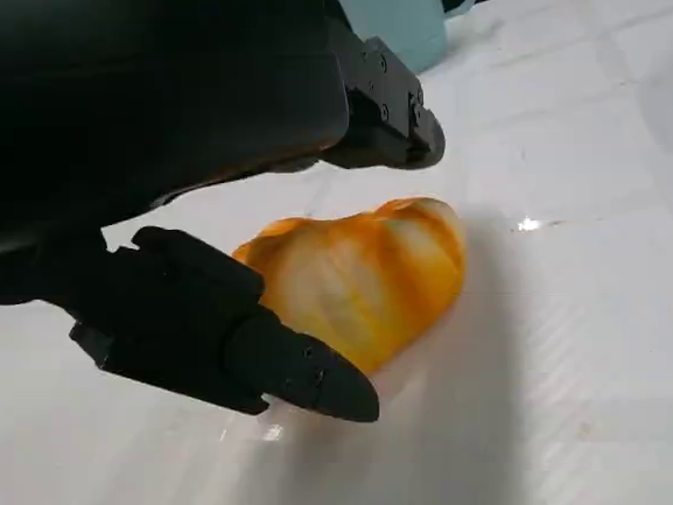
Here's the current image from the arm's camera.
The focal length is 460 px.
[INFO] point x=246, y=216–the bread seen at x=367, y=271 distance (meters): 0.193
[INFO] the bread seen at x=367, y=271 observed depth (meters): 0.156
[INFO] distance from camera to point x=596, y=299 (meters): 0.156
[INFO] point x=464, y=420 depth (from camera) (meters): 0.145
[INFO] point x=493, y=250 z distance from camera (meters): 0.197
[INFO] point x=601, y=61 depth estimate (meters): 0.280
